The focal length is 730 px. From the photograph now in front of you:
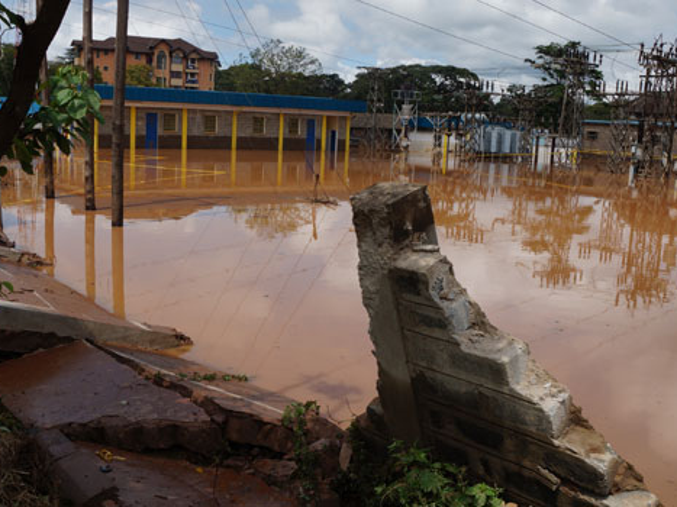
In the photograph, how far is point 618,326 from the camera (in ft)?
37.6

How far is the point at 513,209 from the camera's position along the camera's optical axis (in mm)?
25205

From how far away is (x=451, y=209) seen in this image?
24659 millimetres

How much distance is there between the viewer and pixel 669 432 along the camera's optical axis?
7.65 meters

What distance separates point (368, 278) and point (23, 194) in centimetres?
2017

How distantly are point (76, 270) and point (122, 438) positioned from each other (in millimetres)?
8865

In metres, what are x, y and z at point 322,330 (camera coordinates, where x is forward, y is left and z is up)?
(10.63, 0.23, -1.13)

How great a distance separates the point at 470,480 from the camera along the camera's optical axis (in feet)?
17.8

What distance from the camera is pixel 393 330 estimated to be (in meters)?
5.63

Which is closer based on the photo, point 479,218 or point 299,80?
point 479,218

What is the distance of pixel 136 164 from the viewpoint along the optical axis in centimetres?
3502

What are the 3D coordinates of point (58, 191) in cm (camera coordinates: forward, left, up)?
(2407, 918, 202)

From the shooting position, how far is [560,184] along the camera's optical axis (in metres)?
34.8

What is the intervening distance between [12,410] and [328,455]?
2.46m

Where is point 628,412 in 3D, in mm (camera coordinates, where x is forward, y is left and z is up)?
(8136, -3269, -1789)

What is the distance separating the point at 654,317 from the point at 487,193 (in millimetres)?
18235

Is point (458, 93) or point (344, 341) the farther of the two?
point (458, 93)

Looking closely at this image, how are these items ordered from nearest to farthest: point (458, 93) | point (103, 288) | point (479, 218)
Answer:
point (103, 288), point (479, 218), point (458, 93)

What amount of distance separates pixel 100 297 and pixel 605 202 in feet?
72.6

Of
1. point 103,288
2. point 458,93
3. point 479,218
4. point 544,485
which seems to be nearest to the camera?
point 544,485

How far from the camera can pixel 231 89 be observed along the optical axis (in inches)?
3019

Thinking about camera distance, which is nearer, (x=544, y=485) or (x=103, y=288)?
(x=544, y=485)

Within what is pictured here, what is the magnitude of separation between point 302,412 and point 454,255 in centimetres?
1121
